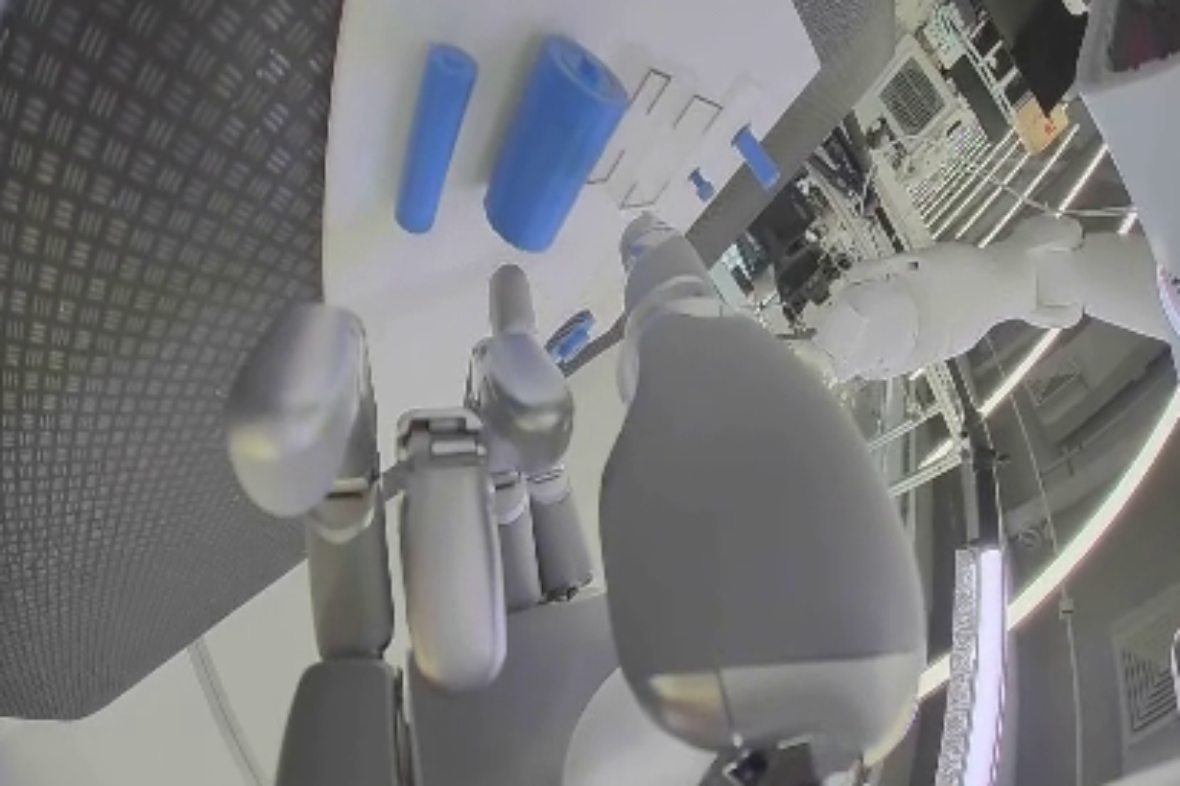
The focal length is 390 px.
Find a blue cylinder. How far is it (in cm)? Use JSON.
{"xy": [447, 79], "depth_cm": 8.3}
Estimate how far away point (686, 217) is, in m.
0.368
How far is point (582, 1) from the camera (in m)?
0.109
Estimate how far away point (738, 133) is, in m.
0.273
